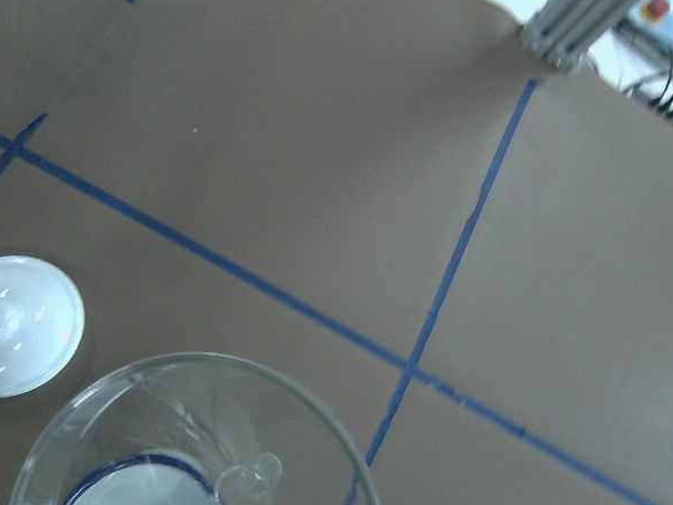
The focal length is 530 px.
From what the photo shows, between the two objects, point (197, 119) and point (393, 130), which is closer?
point (197, 119)

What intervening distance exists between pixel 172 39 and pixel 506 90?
0.352 meters

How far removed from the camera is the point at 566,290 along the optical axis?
1.788 feet

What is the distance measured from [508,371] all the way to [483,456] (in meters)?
0.084

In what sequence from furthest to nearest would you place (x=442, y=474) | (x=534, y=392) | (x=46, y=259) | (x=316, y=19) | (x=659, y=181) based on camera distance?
(x=659, y=181) > (x=316, y=19) > (x=534, y=392) > (x=442, y=474) > (x=46, y=259)

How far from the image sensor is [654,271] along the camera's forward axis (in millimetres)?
577

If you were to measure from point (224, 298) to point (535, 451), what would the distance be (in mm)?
324

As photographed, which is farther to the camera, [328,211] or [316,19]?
[316,19]

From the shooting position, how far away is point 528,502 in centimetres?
48.2

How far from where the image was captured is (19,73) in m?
0.469

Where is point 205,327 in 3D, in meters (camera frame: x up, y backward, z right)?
(-0.065, -0.455, -0.112)

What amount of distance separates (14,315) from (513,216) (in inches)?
18.24

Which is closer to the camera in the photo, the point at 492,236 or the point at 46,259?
the point at 46,259

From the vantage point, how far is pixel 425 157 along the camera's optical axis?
1.783 feet

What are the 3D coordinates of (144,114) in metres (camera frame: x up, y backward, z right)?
(0.125, -0.486, -0.175)

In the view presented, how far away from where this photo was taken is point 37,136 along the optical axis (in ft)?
1.509

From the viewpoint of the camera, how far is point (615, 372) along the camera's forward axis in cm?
53.6

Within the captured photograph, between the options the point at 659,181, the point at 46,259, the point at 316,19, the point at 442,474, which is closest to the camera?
the point at 46,259

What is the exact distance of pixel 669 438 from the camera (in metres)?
0.532

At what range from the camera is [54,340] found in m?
0.414

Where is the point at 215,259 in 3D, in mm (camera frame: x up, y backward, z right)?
(-6, -470, -107)

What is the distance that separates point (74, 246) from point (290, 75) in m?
0.258

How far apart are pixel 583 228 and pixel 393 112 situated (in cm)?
23.9
